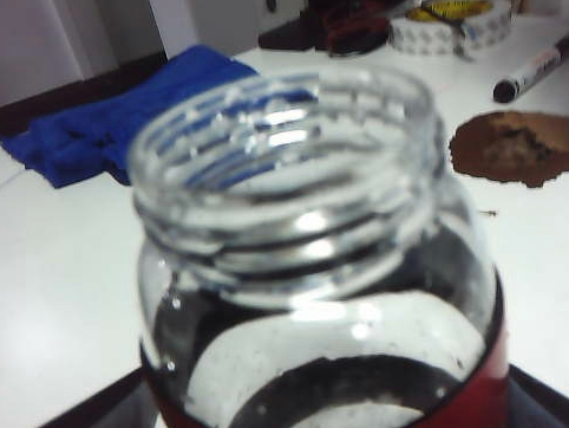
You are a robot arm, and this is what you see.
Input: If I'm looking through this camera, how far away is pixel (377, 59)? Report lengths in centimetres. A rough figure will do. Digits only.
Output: 53
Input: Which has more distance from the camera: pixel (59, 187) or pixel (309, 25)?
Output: pixel (309, 25)
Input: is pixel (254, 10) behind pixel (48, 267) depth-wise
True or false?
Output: True.
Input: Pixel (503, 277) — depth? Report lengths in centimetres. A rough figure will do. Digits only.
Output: 23
